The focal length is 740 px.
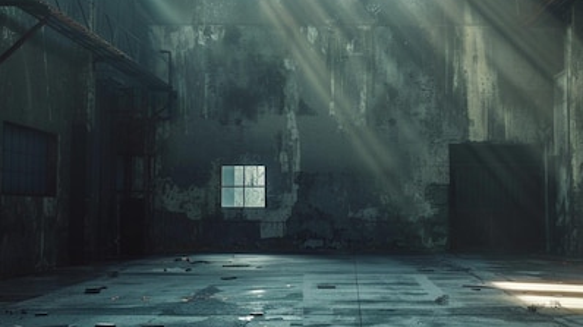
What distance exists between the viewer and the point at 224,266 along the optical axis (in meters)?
15.2

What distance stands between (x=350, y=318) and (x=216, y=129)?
12.5 meters

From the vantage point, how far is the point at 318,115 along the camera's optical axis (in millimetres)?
19527

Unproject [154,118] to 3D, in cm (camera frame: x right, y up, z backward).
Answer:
(-355, 119, -1976)

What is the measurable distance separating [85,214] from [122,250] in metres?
2.87

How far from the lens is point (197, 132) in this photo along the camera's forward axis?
19.7 meters

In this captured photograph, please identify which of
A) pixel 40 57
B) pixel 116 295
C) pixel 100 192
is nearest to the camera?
pixel 116 295

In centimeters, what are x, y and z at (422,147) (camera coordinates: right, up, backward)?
(343, 42, -1926)

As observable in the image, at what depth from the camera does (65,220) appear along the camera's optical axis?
15.6m

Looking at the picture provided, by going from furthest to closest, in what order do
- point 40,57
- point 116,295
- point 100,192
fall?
point 100,192 → point 40,57 → point 116,295

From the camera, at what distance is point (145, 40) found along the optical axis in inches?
775

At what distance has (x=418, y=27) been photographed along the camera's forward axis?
19.4 meters

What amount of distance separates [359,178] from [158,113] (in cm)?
550

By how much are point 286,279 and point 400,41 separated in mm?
9375

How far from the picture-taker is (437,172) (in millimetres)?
19218

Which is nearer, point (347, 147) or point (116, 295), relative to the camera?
point (116, 295)

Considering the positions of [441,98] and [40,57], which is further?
[441,98]

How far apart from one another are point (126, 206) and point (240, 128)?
3.46 meters

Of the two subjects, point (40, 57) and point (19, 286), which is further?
point (40, 57)

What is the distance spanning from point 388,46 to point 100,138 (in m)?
7.66

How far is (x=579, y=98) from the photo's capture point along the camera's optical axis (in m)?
17.0

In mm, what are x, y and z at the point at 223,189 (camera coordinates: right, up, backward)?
(-1762, -683, -19677)

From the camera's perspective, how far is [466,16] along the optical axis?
19288 mm
